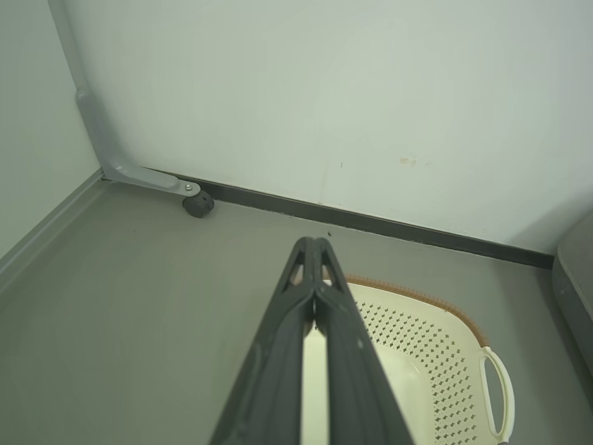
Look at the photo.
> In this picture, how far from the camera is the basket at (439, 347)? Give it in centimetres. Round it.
Its depth is about 47 centimetres.
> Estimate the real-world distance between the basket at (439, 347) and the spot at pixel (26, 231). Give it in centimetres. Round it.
72 centimetres
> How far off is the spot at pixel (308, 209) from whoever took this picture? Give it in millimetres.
About 715 millimetres.
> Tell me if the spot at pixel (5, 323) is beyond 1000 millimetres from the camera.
no
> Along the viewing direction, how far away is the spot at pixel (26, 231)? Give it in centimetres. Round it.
Close to 51 centimetres.
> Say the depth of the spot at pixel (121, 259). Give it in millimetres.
It's roughly 591 millimetres from the lens.
